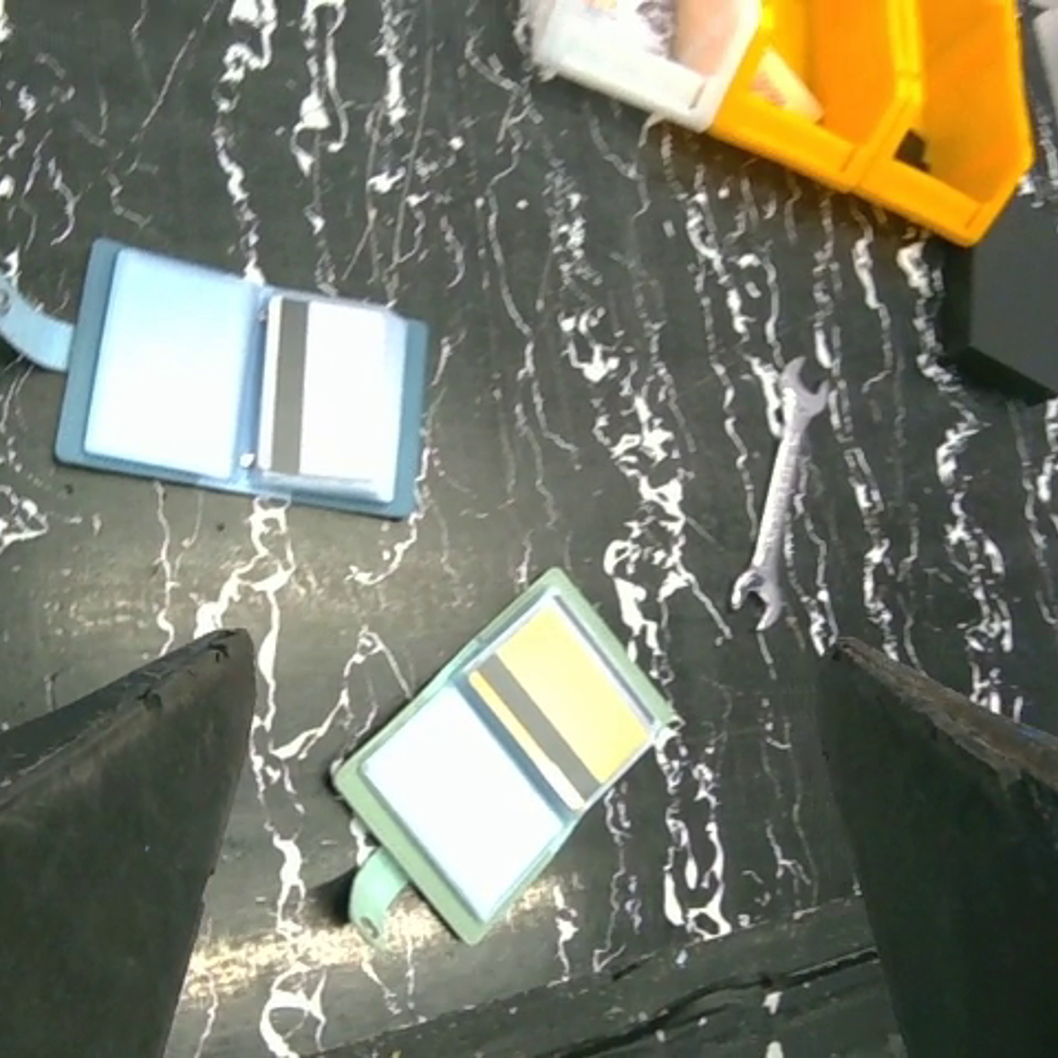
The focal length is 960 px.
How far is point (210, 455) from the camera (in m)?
0.42
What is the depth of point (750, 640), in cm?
55.5
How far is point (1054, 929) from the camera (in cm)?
8.1
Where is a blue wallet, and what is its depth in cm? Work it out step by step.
Location: (243, 384)
Opposite edges: (6, 337), (421, 409)
Apparent span = √((421 − 6)² + (409 − 337)²) = 421 px
Real span ≈ 18.2 cm
Distance from the camera = focal length × real span / apparent span = 960 × 18.2 / 421 = 41.5 cm
